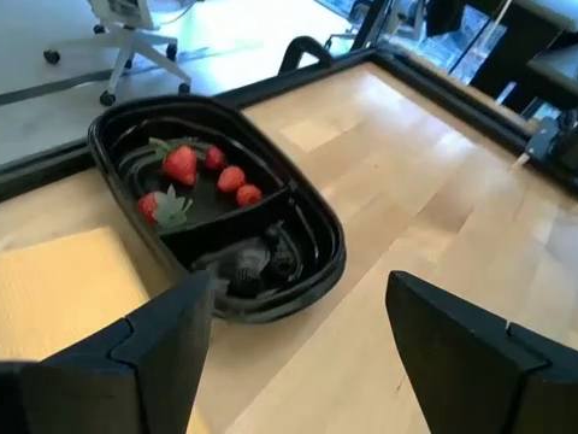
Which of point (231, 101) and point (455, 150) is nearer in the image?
point (231, 101)

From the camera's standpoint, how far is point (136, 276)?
26.9 centimetres

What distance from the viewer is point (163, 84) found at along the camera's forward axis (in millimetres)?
1971

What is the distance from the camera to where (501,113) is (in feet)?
2.390

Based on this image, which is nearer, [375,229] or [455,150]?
[375,229]

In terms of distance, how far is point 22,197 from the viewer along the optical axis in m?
0.290

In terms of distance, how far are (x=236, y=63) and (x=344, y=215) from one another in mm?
2177

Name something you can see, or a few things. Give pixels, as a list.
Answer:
- tub (219, 205)

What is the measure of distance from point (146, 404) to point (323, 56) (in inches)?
24.72

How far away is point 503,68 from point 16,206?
0.991 m

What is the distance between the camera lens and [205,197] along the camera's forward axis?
35.6 centimetres

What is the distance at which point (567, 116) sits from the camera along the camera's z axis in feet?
2.493

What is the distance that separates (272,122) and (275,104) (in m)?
0.044

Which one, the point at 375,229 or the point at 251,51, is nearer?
the point at 375,229

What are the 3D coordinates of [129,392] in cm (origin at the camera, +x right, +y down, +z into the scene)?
(-2.5, 2.7, 5.8)

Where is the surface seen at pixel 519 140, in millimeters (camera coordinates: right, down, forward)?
(377, -125, 670)

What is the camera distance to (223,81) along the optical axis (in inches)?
84.92

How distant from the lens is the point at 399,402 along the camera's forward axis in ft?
0.950
